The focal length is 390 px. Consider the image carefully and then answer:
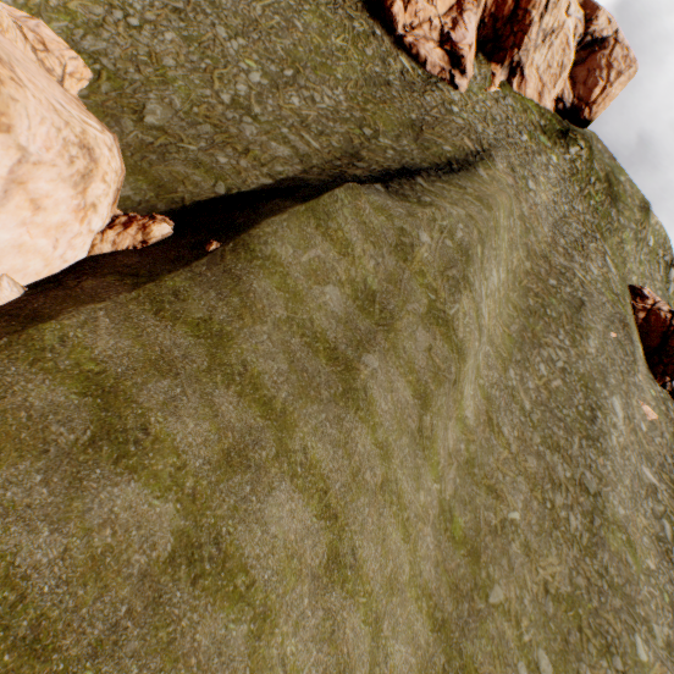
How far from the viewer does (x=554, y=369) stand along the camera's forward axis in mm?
26521

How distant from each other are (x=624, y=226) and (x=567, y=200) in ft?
35.4

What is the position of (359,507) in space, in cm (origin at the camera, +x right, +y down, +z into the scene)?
(67, 519, 1160)

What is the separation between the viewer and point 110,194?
43.3 ft

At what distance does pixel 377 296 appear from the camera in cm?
1609

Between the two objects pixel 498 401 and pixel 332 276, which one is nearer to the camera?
pixel 332 276

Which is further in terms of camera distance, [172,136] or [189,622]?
[172,136]

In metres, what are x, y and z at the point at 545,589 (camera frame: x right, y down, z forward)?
(9.50, 11.58, 17.58)

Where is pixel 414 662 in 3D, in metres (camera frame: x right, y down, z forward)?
(2.47, 10.44, 12.05)

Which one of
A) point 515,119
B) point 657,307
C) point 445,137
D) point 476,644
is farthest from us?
point 515,119

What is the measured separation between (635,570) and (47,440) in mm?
28164

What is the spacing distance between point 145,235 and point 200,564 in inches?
422

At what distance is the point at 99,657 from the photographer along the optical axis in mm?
6731

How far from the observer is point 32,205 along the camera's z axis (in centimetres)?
1050

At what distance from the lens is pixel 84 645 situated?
6709mm

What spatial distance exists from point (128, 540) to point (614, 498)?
26380 millimetres

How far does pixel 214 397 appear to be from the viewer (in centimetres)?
1018

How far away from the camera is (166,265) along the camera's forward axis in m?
12.4

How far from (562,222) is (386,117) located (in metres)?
21.4

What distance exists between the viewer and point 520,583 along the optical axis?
55.2 ft

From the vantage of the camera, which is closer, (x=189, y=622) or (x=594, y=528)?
(x=189, y=622)

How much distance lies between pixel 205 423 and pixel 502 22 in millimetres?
53031

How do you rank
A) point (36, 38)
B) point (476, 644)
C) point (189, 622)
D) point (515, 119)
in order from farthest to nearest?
point (515, 119) → point (36, 38) → point (476, 644) → point (189, 622)
